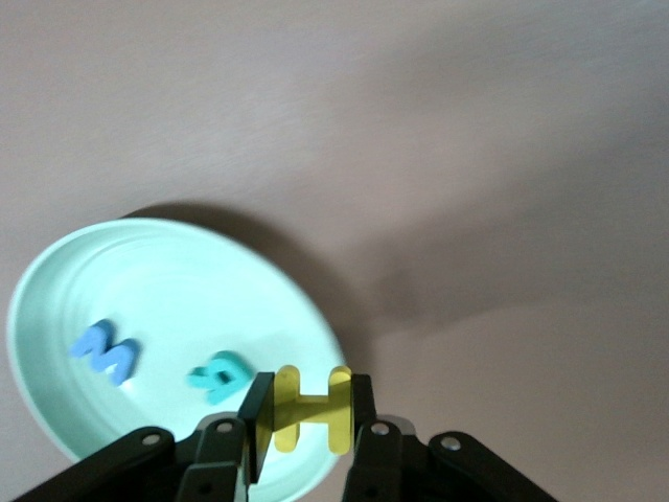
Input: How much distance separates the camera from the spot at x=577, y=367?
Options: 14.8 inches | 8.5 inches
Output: 8.5 inches
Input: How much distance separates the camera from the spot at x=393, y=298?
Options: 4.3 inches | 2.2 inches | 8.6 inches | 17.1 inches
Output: 8.6 inches
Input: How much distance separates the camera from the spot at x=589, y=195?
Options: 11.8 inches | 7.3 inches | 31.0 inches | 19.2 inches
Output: 7.3 inches
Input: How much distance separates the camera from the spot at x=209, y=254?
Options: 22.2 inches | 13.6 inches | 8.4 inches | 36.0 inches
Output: 8.4 inches
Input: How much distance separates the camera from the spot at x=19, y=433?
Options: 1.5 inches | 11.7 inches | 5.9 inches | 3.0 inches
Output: 11.7 inches
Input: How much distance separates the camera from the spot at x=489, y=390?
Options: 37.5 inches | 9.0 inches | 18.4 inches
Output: 9.0 inches
